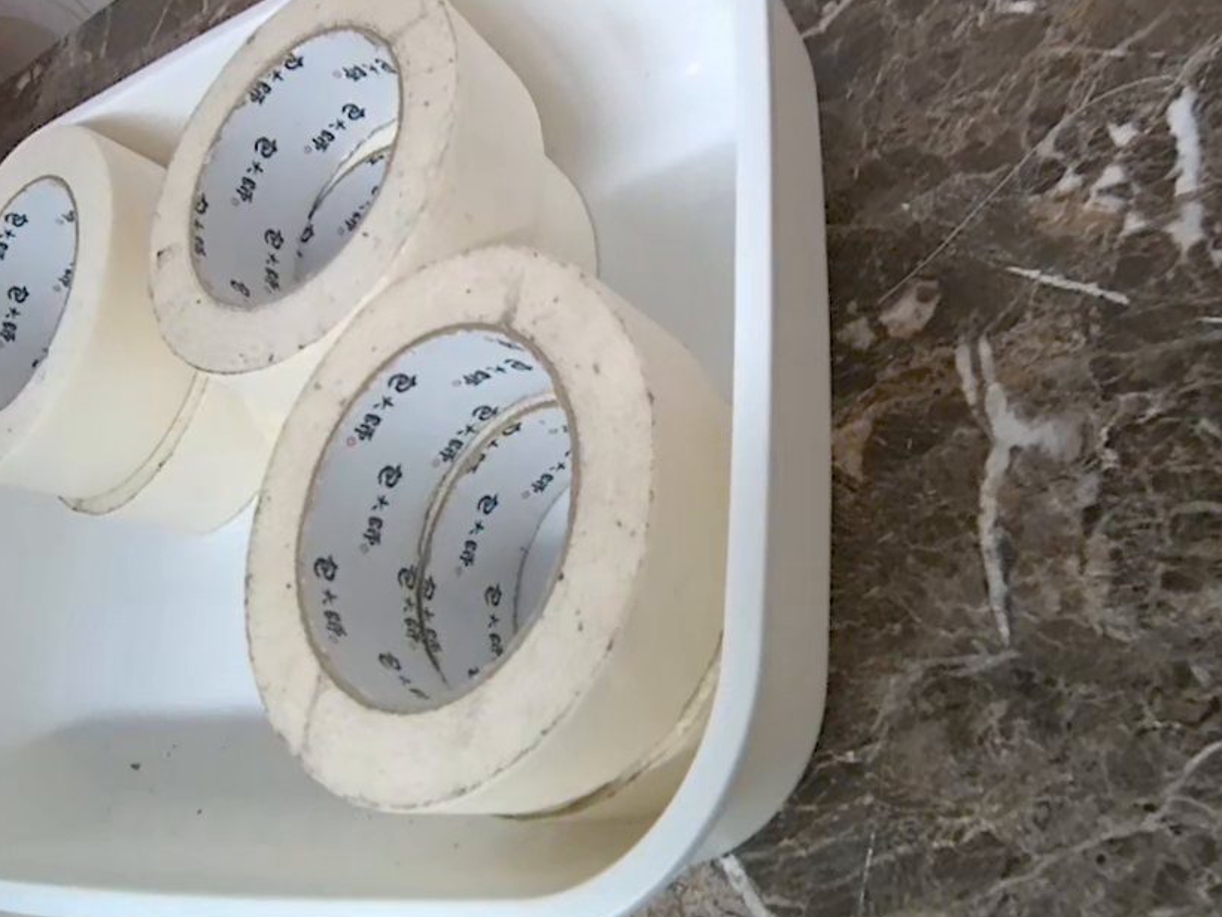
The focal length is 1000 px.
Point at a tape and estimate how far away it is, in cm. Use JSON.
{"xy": [301, 203], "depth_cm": 32.3}
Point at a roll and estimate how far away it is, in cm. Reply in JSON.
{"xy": [499, 476], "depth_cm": 26.3}
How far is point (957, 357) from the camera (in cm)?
25.1
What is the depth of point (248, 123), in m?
0.300
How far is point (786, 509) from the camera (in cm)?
19.6
